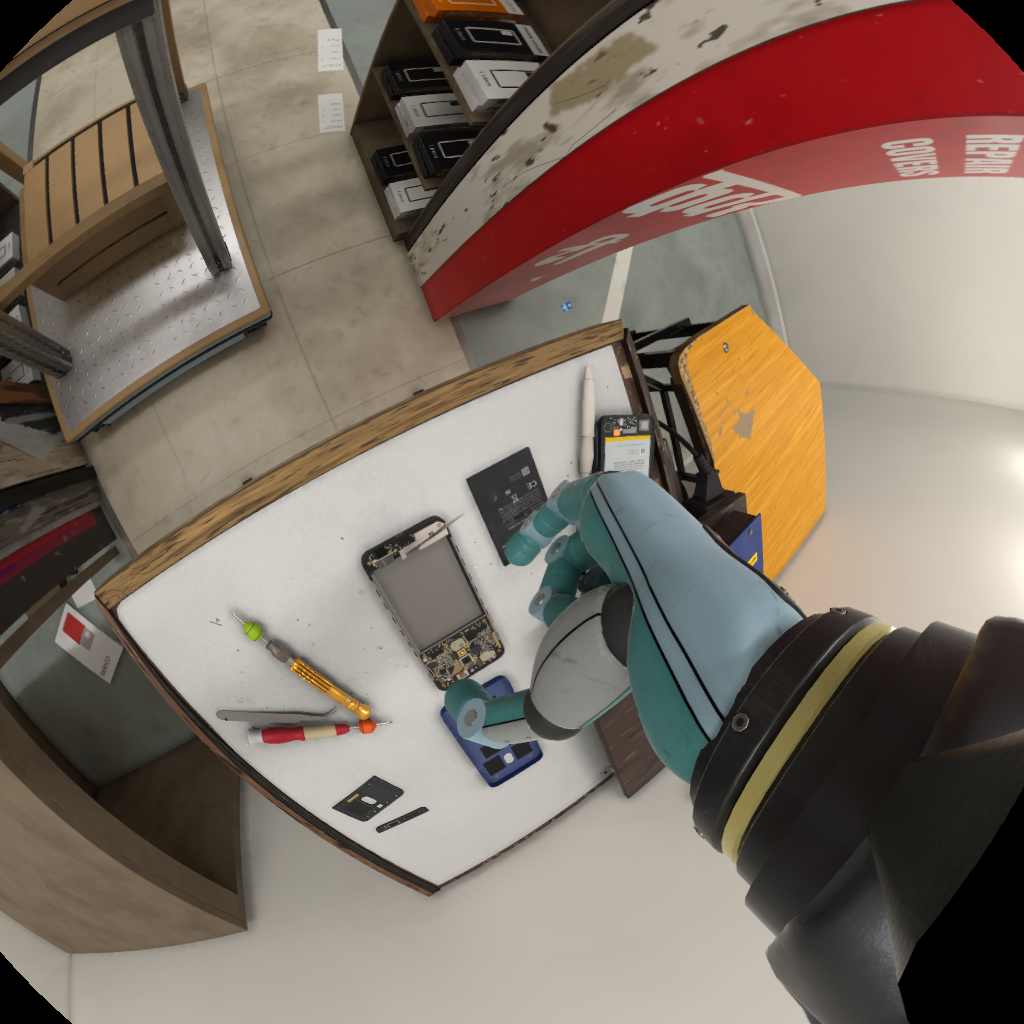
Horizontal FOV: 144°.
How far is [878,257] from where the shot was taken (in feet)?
3.312

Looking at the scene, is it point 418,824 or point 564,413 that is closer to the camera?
point 564,413

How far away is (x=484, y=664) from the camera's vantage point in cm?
36.5

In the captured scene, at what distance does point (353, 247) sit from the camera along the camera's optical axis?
836 mm

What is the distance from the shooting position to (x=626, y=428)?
1.234 ft

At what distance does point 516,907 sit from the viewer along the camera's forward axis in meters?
0.385

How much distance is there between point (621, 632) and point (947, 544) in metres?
1.102

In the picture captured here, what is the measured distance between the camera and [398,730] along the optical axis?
34.2 cm

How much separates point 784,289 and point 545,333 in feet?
4.846

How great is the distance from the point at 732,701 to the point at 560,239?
59.1 cm

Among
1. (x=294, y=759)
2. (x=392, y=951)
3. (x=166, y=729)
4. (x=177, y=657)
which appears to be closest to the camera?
(x=177, y=657)

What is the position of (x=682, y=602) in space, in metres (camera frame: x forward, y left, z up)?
(0.078, -0.035, -0.019)

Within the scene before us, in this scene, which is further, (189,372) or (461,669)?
(189,372)

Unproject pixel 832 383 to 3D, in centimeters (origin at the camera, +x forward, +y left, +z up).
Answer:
(157.3, -165.8, 66.5)

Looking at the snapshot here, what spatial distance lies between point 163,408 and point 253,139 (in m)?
0.774

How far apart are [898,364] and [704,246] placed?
108.5 cm

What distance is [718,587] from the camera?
0.076 meters

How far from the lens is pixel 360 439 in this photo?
0.275 m

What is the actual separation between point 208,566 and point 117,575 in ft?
0.270

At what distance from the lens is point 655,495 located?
0.387 feet

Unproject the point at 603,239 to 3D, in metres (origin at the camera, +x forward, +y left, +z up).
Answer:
(0.530, -0.144, 0.429)

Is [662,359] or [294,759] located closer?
[294,759]

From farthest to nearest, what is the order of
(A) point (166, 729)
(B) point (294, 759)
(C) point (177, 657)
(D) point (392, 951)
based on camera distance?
(A) point (166, 729) > (D) point (392, 951) > (B) point (294, 759) > (C) point (177, 657)
